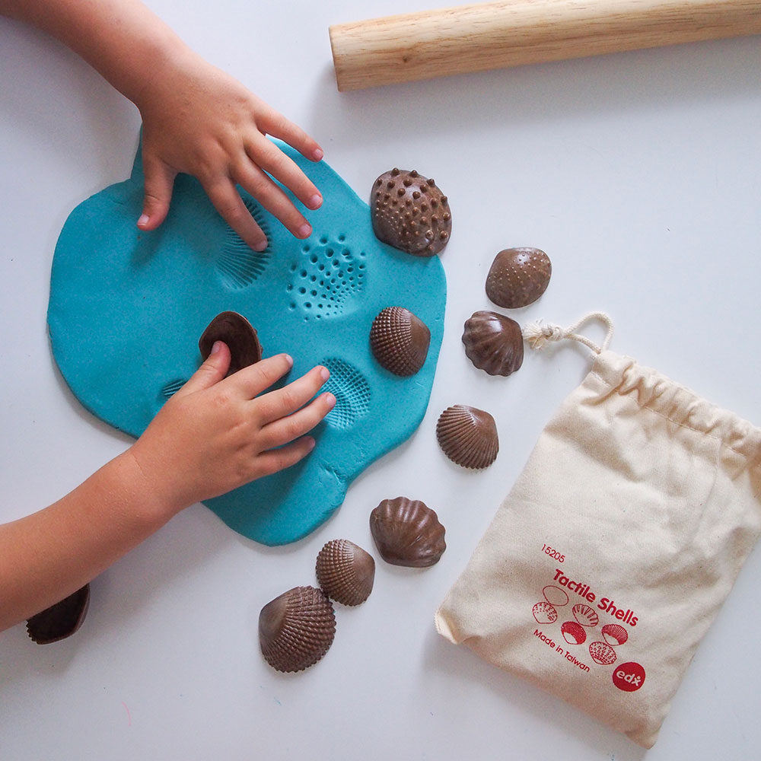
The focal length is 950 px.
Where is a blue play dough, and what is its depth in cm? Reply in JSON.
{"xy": [279, 295], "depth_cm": 58.7}
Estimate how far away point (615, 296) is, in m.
0.601
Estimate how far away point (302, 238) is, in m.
0.580
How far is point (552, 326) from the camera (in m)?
0.593
